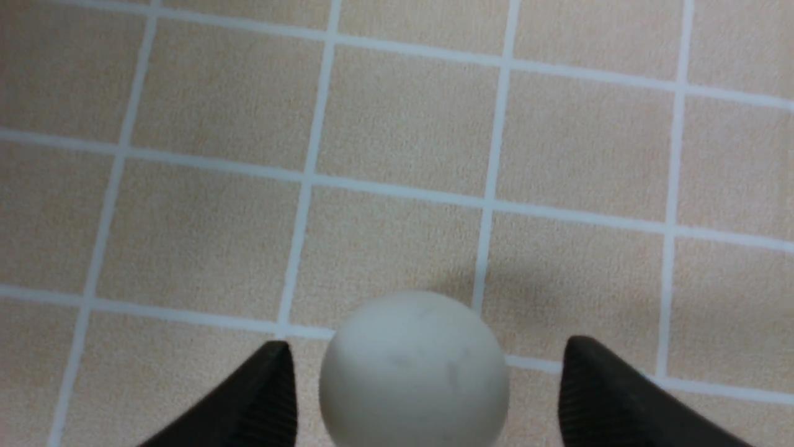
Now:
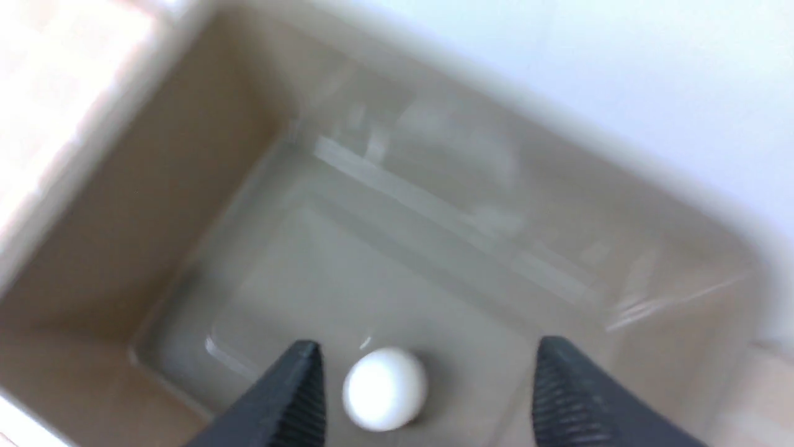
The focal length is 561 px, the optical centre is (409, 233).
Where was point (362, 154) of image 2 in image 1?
out of view
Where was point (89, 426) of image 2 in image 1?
out of view
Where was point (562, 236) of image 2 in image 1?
out of view
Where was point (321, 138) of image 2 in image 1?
out of view
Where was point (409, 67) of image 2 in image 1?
out of view
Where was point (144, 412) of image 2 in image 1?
out of view
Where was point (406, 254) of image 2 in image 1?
out of view
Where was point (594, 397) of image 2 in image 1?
on the gripper
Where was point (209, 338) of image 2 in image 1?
out of view
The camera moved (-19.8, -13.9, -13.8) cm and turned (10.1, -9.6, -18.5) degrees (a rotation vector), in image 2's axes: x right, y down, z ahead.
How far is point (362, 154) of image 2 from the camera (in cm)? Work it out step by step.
In image 1: out of view, so can't triangulate
Depth ≈ 34.6 cm
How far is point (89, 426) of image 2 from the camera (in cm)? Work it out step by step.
In image 1: out of view, so can't triangulate
Depth ≈ 25.6 cm
